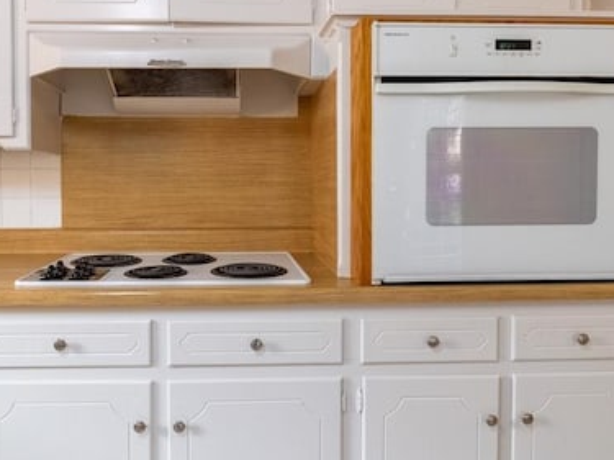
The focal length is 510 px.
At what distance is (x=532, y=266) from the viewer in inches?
56.5

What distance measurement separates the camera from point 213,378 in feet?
4.25

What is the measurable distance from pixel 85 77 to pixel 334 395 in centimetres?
134

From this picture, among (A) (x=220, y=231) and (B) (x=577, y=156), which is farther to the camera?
(A) (x=220, y=231)

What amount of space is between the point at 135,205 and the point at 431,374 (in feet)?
3.78

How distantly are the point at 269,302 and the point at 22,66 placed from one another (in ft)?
3.52

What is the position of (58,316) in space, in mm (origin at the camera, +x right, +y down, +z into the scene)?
(-618, 216, 1220)

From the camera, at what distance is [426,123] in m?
1.36

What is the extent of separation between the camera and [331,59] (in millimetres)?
1604

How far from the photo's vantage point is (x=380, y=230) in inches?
53.9

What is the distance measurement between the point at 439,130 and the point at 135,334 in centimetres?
94

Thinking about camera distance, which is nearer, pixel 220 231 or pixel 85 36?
pixel 85 36

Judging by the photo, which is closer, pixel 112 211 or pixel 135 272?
pixel 135 272

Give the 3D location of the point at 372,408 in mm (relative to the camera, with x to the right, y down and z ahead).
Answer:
(157, 449, 1369)

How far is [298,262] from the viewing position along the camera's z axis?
1.70 m

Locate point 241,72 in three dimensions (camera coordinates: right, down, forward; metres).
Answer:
(-0.23, -0.55, 1.77)

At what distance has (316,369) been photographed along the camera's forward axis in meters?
1.34

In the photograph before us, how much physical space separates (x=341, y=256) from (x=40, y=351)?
0.81 meters

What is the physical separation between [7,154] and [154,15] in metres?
0.77

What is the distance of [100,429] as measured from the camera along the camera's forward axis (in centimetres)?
126

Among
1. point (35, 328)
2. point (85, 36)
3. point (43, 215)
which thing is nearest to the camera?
point (35, 328)

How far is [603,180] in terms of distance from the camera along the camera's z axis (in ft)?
4.75

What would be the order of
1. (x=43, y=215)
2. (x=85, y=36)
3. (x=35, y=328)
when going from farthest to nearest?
(x=43, y=215) → (x=85, y=36) → (x=35, y=328)
